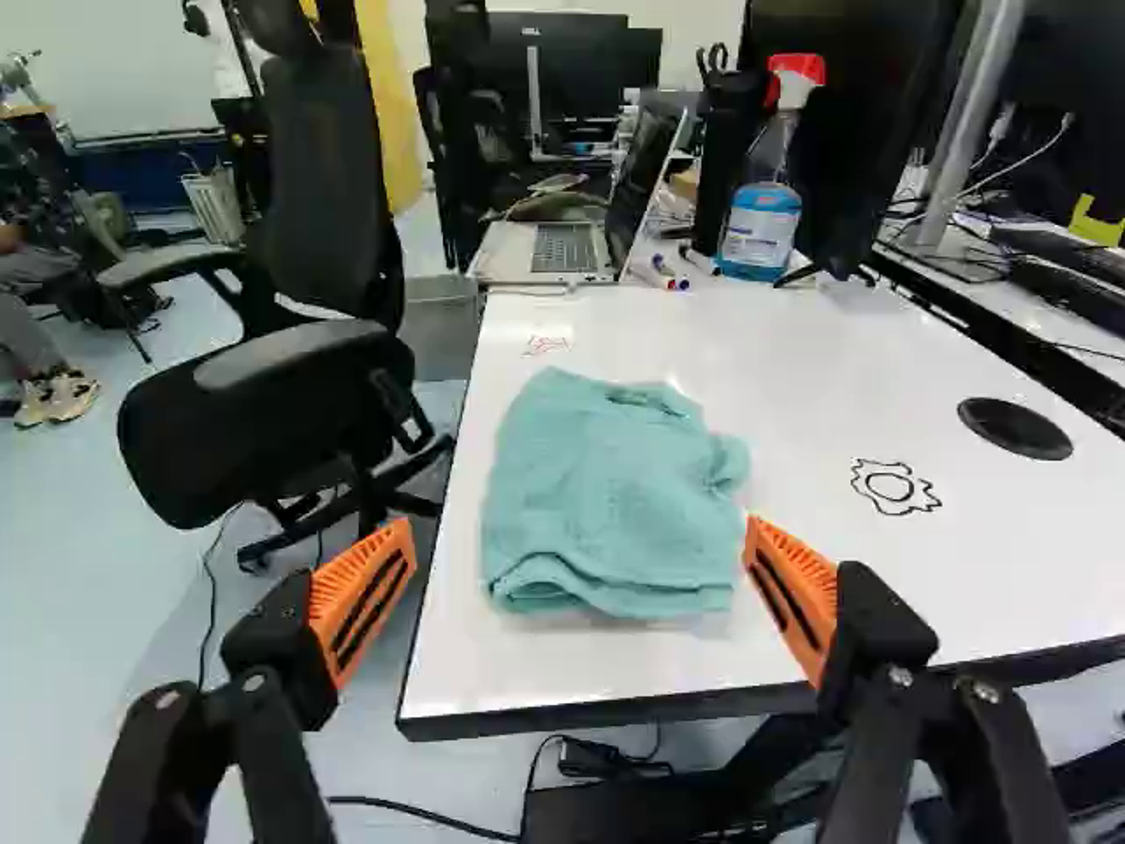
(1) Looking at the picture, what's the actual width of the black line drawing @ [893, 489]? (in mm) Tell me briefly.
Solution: The black line drawing @ [893, 489] has a width of 63 millimetres.
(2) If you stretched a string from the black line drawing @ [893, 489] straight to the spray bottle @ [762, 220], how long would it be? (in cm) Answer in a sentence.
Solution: The 3D distance between the black line drawing @ [893, 489] and the spray bottle @ [762, 220] comes to 45.0 centimetres.
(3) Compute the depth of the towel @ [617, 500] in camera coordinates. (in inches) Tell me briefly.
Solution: The towel @ [617, 500] is at a depth of 10.6 inches.
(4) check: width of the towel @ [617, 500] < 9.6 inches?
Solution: yes
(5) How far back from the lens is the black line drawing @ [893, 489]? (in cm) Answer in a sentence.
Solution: The black line drawing @ [893, 489] has a depth from the camera of 31.4 centimetres.
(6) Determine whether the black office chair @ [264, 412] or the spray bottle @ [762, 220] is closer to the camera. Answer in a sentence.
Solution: Of the black office chair @ [264, 412] and the spray bottle @ [762, 220], the camera is closer to the spray bottle.
